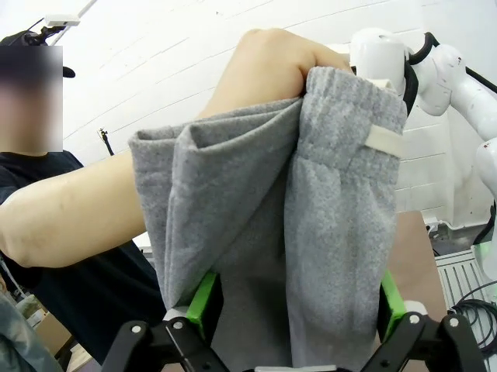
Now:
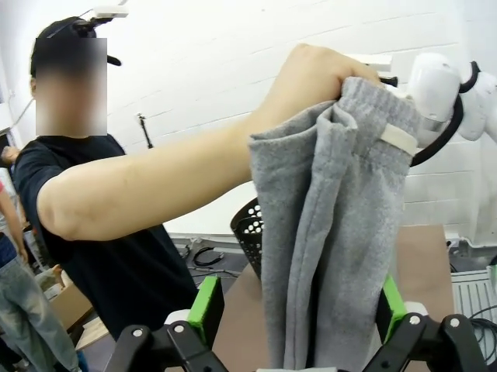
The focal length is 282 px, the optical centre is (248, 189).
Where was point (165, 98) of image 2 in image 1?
[128, 110]
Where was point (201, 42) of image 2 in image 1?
[159, 50]
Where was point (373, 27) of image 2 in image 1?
[332, 20]
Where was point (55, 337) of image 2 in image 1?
[44, 364]
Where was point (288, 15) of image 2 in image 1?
[245, 16]
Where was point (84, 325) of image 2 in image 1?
[71, 349]
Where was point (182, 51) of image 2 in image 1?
[141, 61]
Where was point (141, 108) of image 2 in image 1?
[103, 123]
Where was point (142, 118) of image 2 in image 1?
[104, 133]
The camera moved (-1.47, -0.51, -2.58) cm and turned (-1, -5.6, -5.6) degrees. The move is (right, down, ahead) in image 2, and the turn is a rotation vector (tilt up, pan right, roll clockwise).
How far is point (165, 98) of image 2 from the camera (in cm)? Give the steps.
In image 1: (128, 110)
Lens distortion: too large to triangulate
Depth by eye ~ 204.1 cm
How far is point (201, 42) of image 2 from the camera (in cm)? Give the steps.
In image 1: (159, 50)
Lens distortion: too large to triangulate
Depth by eye ~ 169.4 cm
